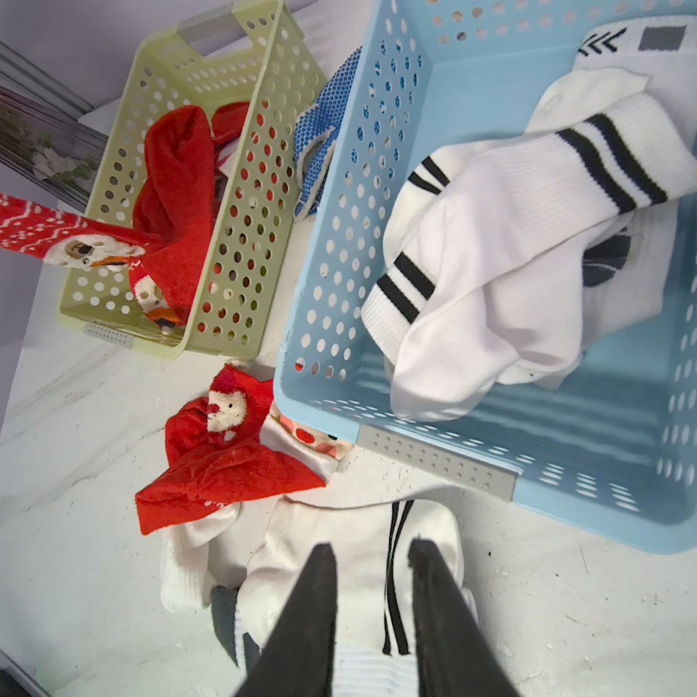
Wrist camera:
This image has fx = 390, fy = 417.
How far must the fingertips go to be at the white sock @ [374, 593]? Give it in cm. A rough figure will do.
Approximately 18 cm.

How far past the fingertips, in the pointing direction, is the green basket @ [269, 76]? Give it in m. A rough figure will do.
0.31 m.

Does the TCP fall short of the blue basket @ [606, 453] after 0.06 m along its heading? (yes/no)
yes

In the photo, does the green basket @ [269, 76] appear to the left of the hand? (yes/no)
yes

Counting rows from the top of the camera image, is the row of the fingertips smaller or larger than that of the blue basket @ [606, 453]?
The row number is larger for the fingertips.

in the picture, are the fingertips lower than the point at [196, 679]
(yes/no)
No.

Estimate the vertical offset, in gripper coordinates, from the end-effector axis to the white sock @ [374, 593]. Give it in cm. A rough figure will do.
The gripper's vertical error to the white sock @ [374, 593], expressed in its own frame, is 16 cm down.

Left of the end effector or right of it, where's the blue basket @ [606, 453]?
Confirmed: right.

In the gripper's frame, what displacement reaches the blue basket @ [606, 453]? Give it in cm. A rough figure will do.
You'd move 13 cm right, 7 cm down and 11 cm forward.

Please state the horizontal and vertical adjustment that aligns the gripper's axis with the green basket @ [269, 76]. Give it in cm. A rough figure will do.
It's 8 cm left and 12 cm up.

